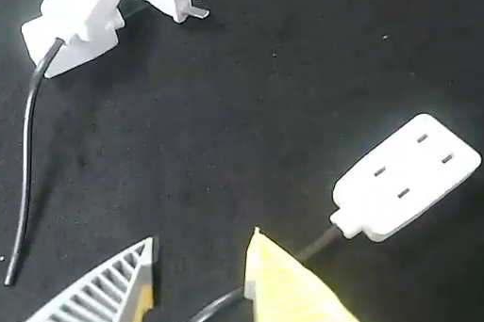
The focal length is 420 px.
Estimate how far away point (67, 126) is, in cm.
21.2
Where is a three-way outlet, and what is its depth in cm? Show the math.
Pixel: (408, 177)
Opposite edges: (338, 228), (456, 135)
Size in the image = sqrt((456 - 338)^2 + (228 - 135)^2) = 150 px
Physical size: about 5.2 cm
Depth = focal length * physical size / size in the image = 420 * 5.2 / 150 = 14.6 cm
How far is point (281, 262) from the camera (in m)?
0.114
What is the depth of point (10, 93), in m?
0.228
